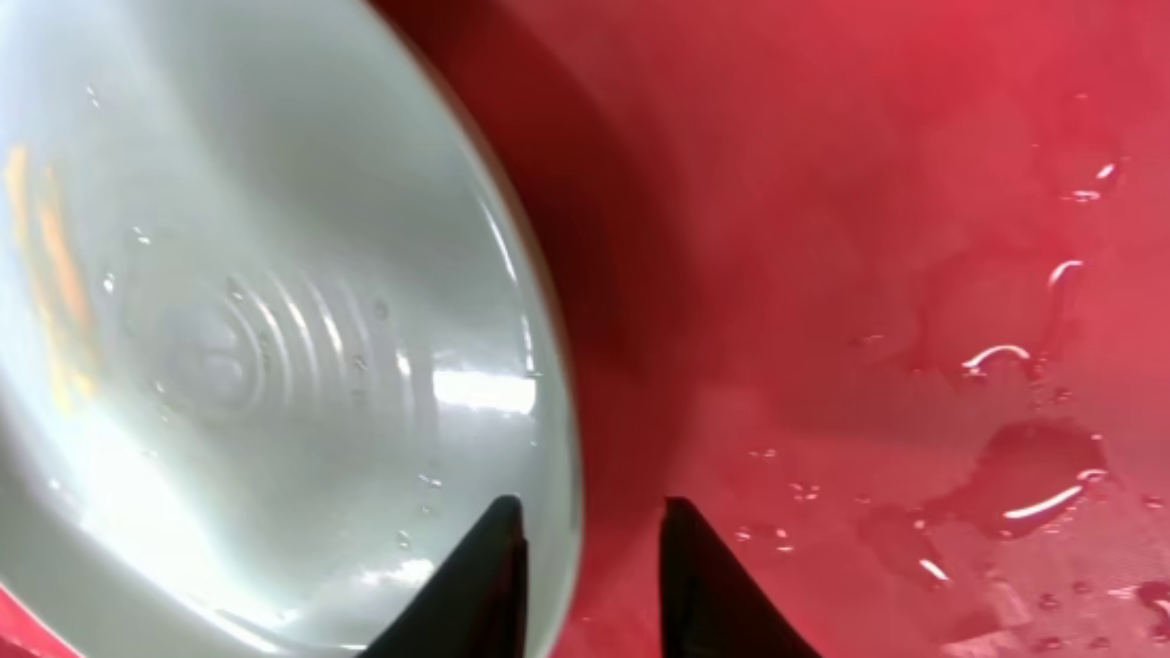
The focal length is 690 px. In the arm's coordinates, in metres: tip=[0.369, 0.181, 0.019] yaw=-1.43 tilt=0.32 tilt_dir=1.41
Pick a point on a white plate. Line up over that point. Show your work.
White plate: at (243, 370)
Where the gripper would land: (638, 430)
Error right in the picture ≈ -0.083 m
Error up in the picture ≈ 0.000 m
Picture right, in the arm's axes = (cos(yaw), sin(yaw)) = (cos(-1.43), sin(-1.43)) = (0.140, -0.990)
Picture up, in the arm's axes = (-sin(yaw), cos(yaw)) = (0.990, 0.140)
Move = error right * picture right + error up * picture up = -0.083 * (0.140, -0.990) + 0.000 * (0.990, 0.140) = (-0.012, 0.082) m
Goal = tip + move = (0.369, 0.181) + (-0.012, 0.082) = (0.357, 0.263) m
Distance to move = sqrt((-0.012)^2 + 0.082^2) = 0.083 m
Lined up already (within 0.02 m)? 0.083 >= 0.02, so no
